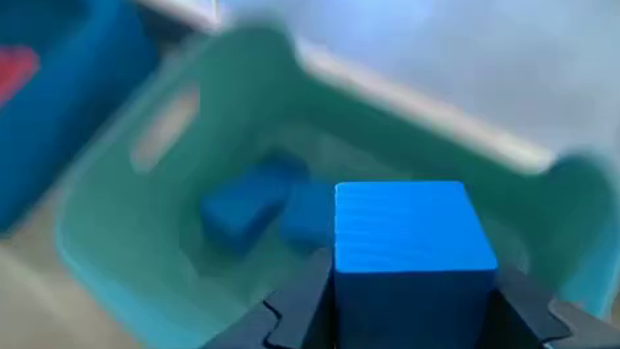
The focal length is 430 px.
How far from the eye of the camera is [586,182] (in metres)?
0.152

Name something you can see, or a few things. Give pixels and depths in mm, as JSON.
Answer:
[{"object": "blue cube", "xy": [413, 269], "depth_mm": 76}]

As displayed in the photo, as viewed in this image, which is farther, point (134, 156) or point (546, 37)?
point (546, 37)

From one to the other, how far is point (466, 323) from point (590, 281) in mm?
87

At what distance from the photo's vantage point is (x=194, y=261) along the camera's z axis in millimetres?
251

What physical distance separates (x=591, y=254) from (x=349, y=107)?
13.7cm

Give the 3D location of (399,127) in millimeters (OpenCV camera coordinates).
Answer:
(46, -24, 216)

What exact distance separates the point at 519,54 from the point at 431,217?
873mm

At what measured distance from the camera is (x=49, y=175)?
0.983ft

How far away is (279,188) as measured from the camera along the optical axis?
0.244 meters

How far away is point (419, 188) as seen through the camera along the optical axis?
9.9 centimetres

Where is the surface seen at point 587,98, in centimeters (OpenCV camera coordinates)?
(52.0, -14.4, 75.0)

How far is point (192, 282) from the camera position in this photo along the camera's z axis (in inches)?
9.58

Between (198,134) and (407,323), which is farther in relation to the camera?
(198,134)

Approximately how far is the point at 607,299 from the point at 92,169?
21.1cm

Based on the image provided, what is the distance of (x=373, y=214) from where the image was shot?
92mm

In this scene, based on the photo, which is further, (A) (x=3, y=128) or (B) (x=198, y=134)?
(A) (x=3, y=128)

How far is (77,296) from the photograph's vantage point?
265mm
